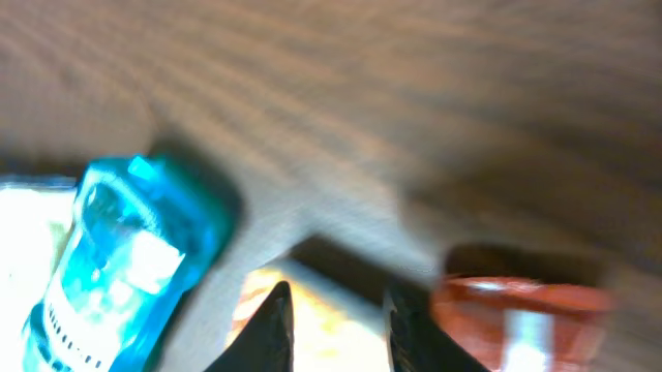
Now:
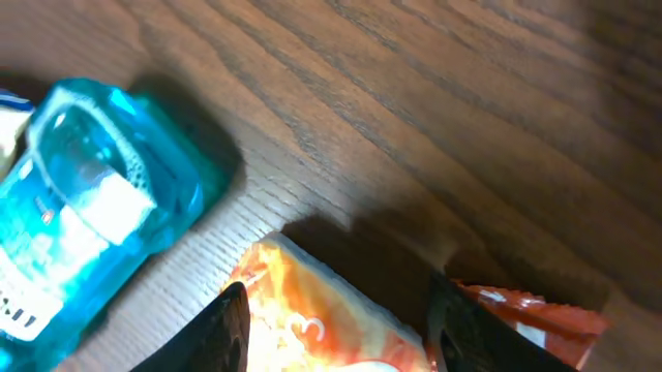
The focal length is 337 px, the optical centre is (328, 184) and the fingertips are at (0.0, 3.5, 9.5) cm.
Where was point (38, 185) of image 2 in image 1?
[86, 250]
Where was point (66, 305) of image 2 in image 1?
[124, 346]
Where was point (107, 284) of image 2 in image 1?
[153, 323]
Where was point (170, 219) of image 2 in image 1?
[190, 259]
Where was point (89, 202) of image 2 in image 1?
[126, 257]
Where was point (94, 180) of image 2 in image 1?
[127, 238]
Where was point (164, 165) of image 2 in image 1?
[178, 215]
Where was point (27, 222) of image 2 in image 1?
[82, 282]
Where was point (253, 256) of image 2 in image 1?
[251, 283]
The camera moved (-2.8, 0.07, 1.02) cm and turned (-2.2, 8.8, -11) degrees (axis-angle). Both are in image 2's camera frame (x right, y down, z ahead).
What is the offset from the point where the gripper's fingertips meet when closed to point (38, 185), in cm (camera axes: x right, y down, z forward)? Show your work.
In image 1: (86, 250)
Lens distortion: small
Corrected for the turn = (86, 250) rotated by (2.2, -8.8, 11) degrees = (-10, 186)
Disparity in x = -10 - 38 = -48 px
Pixels from centre = -10 - 328 = -338 px
Depth = (focal length * move right - pixels from centre * move ahead) / disparity = (337 * (-2.8) - (-338) * 1.02) / (-48) = (-943.6 - (-344.76)) / (-48) = -598.84 / (-48) = 12.5 cm
Right of the camera = (x - centre x) * depth / focal length = (38 - 328) * 12.5 / 337 = -10.8 cm
Down from the camera = (y - centre y) * depth / focal length = (185 - 184) * 12.5 / 337 = 0.0 cm
From the fingertips = (right, down, depth) - fingertips = (-10.8, 0.0, 12.5) - (0.0, 3.5, 9.5) = (-10.8, -3.5, 3.0) cm
Would the fingertips close on that exact spot? no
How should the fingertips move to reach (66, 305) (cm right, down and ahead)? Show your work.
In image 1: (124, 346)
Lens distortion: small
Corrected for the turn = (124, 346) rotated by (2.2, -8.8, 11) degrees = (19, 298)
Disparity in x = 19 - 66 = -47 px
Pixels from centre = 19 - 328 = -309 px
Depth = (focal length * move right - pixels from centre * move ahead) / disparity = (337 * (-2.8) - (-309) * 1.02) / (-47) = (-943.6 - (-315.18)) / (-47) = -628.42 / (-47) = 13.4 cm
Right of the camera = (x - centre x) * depth / focal length = (66 - 328) * 13.4 / 337 = -10.4 cm
Down from the camera = (y - centre y) * depth / focal length = (305 - 184) * 13.4 / 337 = 4.8 cm
From the fingertips = (right, down, depth) - fingertips = (-10.4, 4.8, 13.4) - (0.0, 3.5, 9.5) = (-10.4, 1.3, 3.9) cm
Would the fingertips close on that exact spot? no
